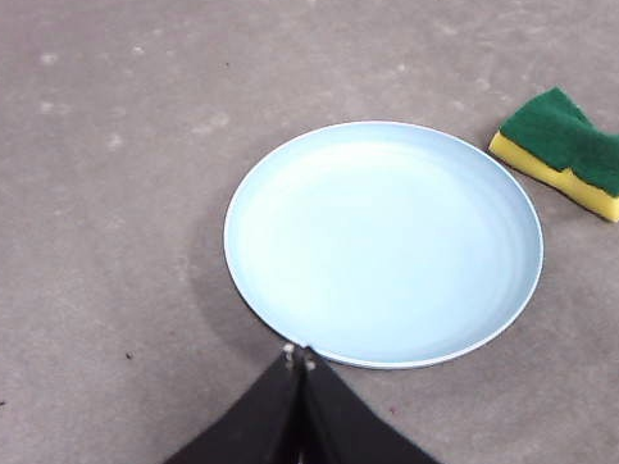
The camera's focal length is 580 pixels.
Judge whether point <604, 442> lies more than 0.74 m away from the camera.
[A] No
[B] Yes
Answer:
[A]
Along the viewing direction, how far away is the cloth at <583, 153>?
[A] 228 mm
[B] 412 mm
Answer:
[B]
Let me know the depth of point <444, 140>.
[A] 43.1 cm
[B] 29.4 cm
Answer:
[A]
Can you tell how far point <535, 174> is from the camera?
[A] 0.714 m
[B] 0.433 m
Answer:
[B]
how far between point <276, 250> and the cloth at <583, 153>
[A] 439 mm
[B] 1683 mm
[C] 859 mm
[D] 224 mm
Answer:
[D]
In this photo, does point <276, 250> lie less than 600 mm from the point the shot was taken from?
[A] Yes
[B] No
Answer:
[A]
